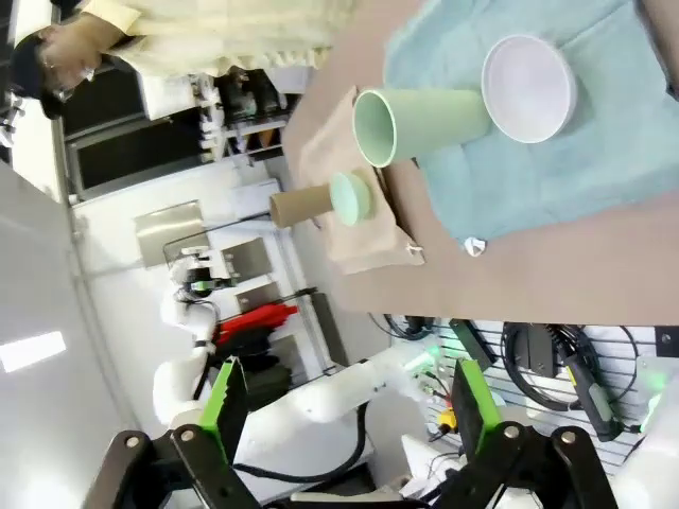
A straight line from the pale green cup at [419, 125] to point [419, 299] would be 0.4 metres long.
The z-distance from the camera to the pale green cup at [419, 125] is 0.4 metres.
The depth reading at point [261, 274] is 4.2 metres.
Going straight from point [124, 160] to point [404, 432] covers 4.0 metres.
